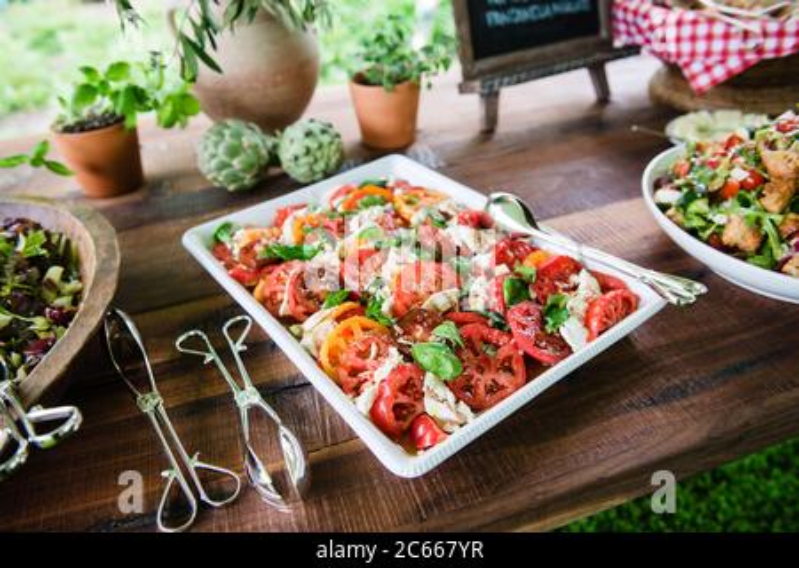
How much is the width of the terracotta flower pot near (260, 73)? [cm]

approximately 18.1cm

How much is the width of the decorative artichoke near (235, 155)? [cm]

approximately 10.0cm

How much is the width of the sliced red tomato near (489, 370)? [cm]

approximately 7.0cm

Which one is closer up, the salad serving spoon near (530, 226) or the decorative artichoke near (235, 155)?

the salad serving spoon

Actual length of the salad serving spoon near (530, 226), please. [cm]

approximately 24.0cm

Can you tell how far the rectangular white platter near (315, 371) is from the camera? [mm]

approximately 711mm

